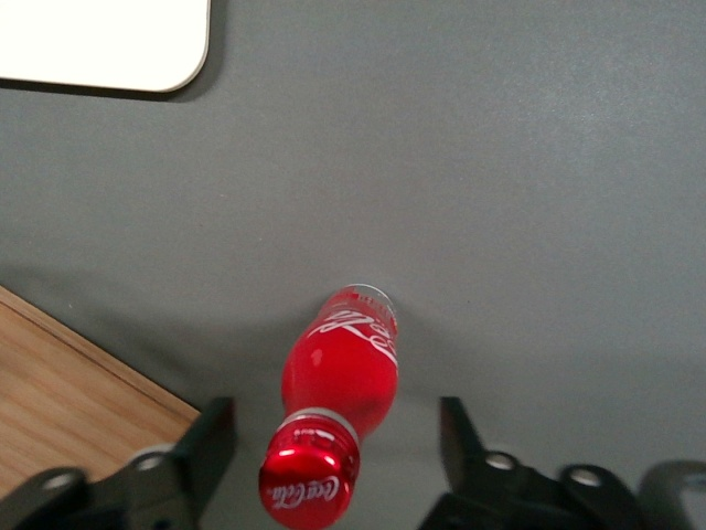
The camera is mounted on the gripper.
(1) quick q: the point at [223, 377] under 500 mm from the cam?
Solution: Yes.
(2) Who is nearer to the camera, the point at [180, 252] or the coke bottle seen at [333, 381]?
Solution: The coke bottle seen at [333, 381].
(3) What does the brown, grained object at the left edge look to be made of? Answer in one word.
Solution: Wood
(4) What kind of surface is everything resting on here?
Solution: It is a plain, smooth grey surface.
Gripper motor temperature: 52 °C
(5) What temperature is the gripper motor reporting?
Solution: 52 °C
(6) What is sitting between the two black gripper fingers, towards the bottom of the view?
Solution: A red Coca-Cola bottle is between the gripper fingers.
